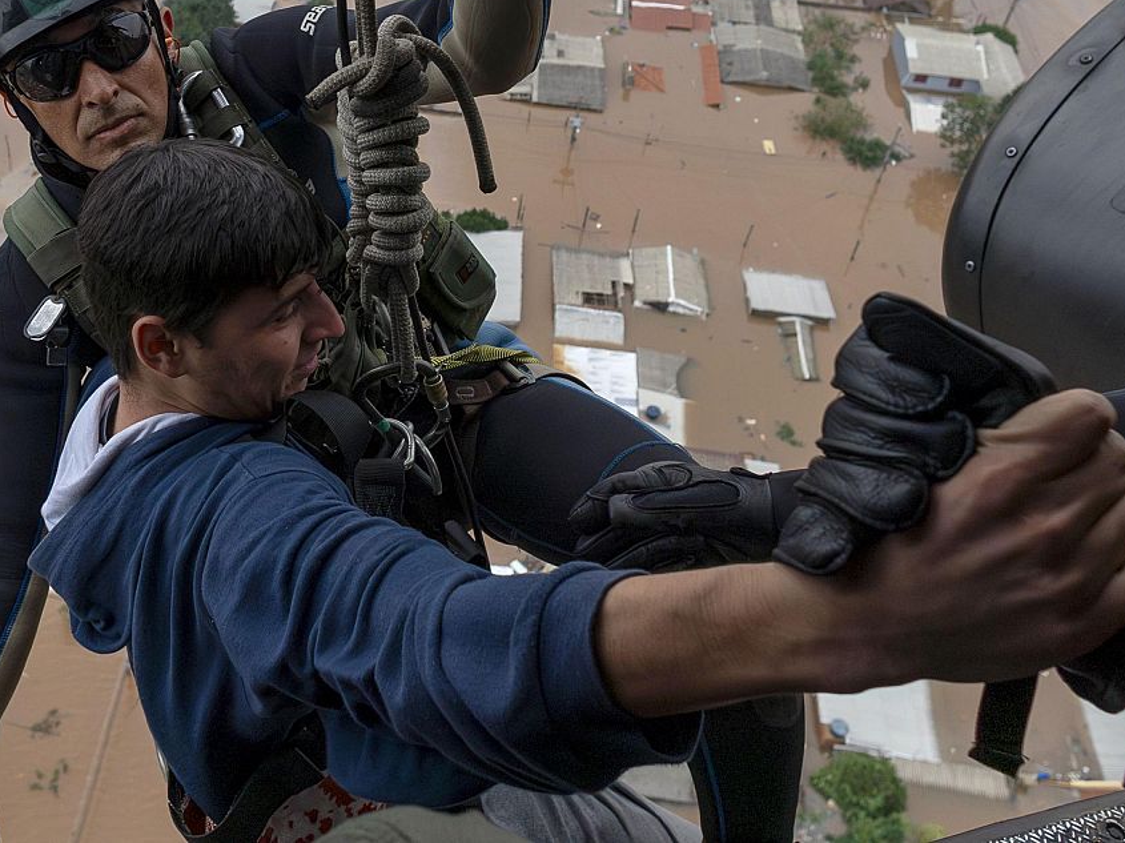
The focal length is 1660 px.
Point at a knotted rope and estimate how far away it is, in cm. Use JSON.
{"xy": [388, 137], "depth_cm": 122.3}
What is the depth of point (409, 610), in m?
0.910
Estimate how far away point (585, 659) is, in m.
0.866
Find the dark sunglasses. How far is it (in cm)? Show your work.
Position in the image: (76, 52)
Opposite edges: (12, 88), (149, 24)
Apparent span = sqrt((149 - 12)^2 + (88 - 24)^2) = 151 px
Real span: about 13.9 cm
Depth = focal length * real span / apparent span = 1660 * 13.9 / 151 = 152.8 cm
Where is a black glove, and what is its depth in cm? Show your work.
Position in the image: (900, 425)
Opposite edges: (790, 565), (975, 332)
Apparent span = sqrt((975 - 790)^2 + (565 - 332)^2) = 298 px
Real span: about 14.4 cm
Depth = focal length * real span / apparent span = 1660 * 14.4 / 298 = 80.2 cm
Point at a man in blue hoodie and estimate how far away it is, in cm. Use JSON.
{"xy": [458, 634], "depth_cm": 88.9}
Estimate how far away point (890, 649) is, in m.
0.810
